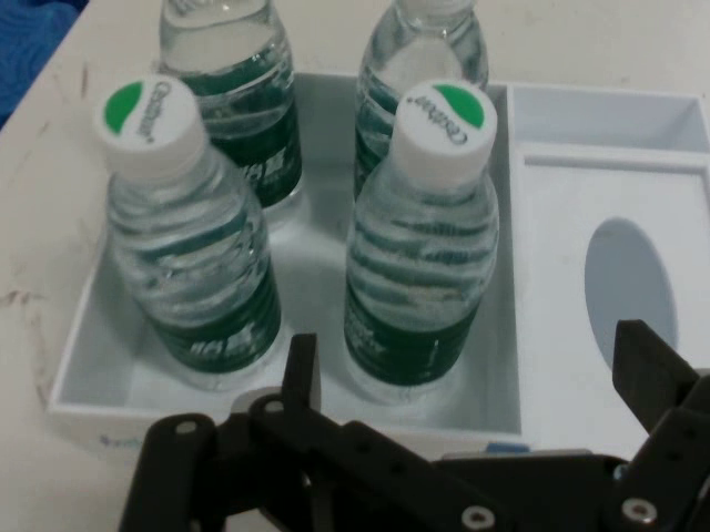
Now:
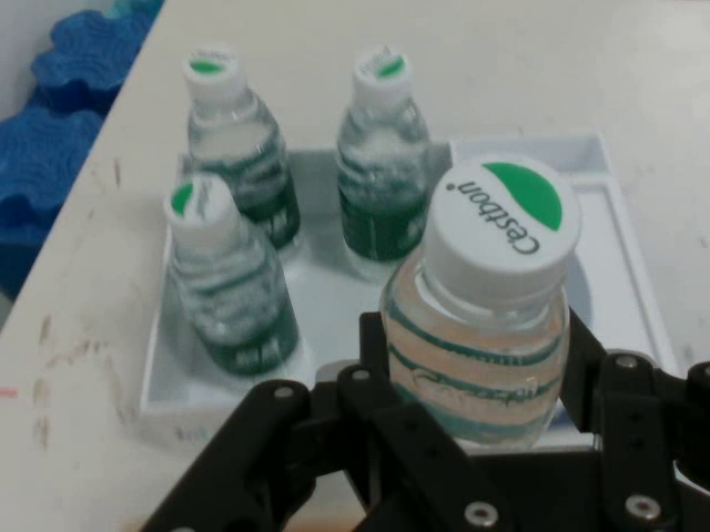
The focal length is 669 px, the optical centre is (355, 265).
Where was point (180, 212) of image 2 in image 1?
[116, 126]
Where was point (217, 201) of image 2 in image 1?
[176, 115]
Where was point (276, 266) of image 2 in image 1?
[259, 225]
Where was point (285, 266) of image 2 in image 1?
[272, 226]
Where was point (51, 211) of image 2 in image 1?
[1, 118]
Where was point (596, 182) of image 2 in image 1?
[694, 164]
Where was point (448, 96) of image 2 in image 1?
[503, 38]
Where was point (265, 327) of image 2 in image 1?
[234, 307]
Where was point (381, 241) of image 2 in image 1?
hidden
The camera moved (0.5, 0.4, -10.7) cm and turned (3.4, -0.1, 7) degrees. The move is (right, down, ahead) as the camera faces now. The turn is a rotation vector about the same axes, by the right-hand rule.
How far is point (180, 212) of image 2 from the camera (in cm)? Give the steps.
In image 1: (116, 126)
Lens distortion: small
With the camera's turn undone = (116, 126) rotated by (-3.4, 0.1, -7) degrees = (107, 197)
Parallax in x = 107 − 180 = -73 px
Pixels from centre = 107 − 355 = -248 px
Depth = (focal length × move right − pixels from centre × move ahead) / parallax = (669 × 0.5 − (-248) × (-10.7)) / (-73) = (334.5 − 2653.6) / (-73) = -2319.1 / (-73) = 31.8 cm
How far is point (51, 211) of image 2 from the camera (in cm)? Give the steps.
In image 1: (1, 118)
Lens distortion: small
With the camera's turn undone = (1, 118) rotated by (-3.4, 0.1, -7) degrees = (-7, 203)
Parallax in x = -7 − 51 = -58 px
Pixels from centre = -7 − 355 = -362 px
Depth = (focal length × move right − pixels from centre × move ahead) / parallax = (669 × 0.5 − (-362) × (-10.7)) / (-58) = (334.5 − 3873.4) / (-58) = -3538.9 / (-58) = 61.0 cm
